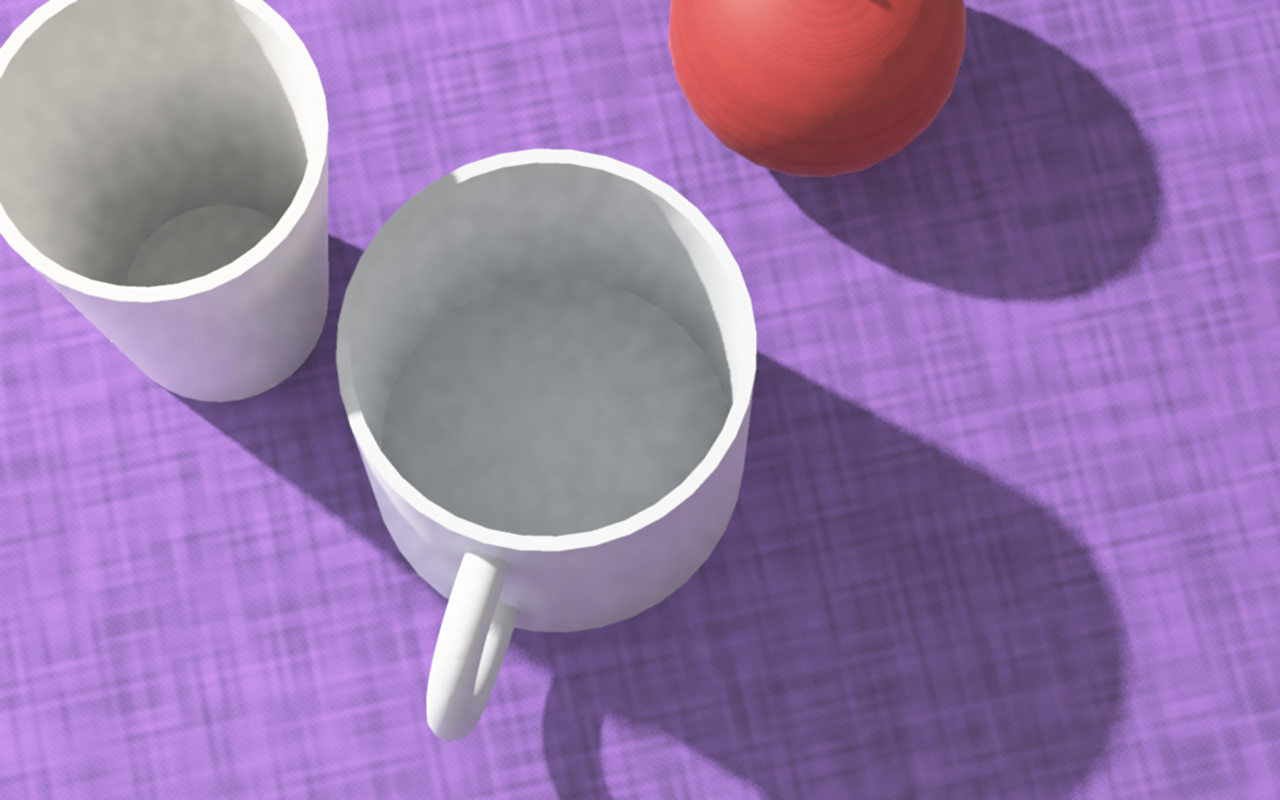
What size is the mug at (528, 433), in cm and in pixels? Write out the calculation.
True span: about 8.6 cm
Edges: (369, 476), (754, 374)
Apparent span = sqrt((754 - 369)^2 + (476 - 374)^2) = 398 px
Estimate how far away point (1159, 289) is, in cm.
75.2
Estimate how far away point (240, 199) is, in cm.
75.0
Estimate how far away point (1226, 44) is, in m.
0.770
